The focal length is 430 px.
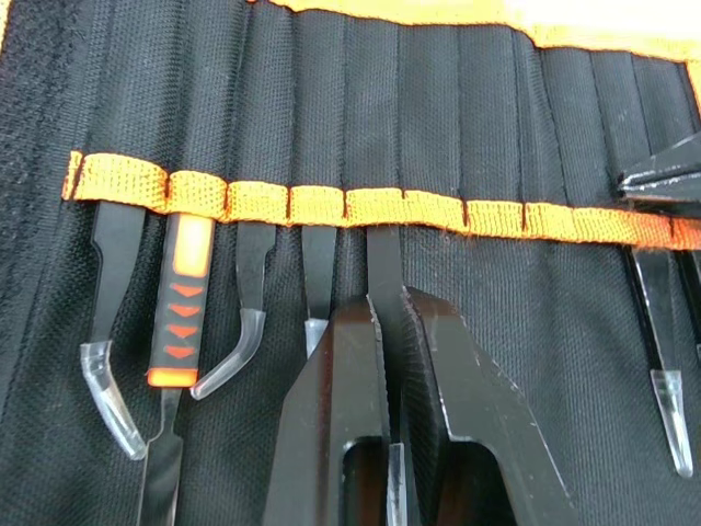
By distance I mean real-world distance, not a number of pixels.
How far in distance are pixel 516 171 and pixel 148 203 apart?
0.300ft

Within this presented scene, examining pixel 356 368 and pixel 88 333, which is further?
pixel 88 333

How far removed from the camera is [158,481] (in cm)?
8.5

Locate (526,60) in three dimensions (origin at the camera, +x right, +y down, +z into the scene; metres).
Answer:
(0.052, -0.059, 0.126)

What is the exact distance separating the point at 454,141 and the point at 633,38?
0.077 m

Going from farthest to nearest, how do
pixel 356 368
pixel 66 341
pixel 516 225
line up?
1. pixel 516 225
2. pixel 66 341
3. pixel 356 368

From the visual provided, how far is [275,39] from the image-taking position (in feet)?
0.363

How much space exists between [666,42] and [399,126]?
9.9 cm

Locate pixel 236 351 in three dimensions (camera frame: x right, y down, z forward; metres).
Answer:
(-0.025, 0.019, 0.094)

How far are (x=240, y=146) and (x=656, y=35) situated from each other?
13.8 cm

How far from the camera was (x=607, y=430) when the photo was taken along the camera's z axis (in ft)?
0.358

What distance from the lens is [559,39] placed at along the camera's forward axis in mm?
132

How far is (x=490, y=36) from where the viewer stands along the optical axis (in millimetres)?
124

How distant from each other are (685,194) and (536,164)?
0.037 metres

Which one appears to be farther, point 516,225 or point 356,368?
point 516,225

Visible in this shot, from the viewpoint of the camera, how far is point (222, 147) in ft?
0.332

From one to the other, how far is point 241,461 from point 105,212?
60 mm

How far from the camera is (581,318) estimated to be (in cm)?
11.7

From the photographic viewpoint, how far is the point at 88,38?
0.318ft

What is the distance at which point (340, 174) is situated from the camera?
107mm

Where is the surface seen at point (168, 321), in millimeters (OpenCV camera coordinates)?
(-37, 12, 87)

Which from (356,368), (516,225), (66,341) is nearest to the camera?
(356,368)

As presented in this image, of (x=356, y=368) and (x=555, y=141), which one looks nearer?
(x=356, y=368)
